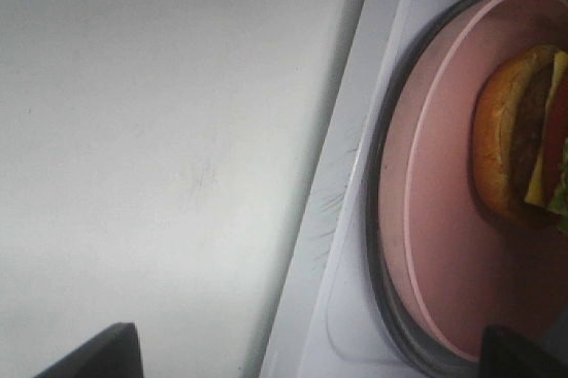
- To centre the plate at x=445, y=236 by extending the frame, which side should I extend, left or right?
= right
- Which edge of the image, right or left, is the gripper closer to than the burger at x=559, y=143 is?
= left
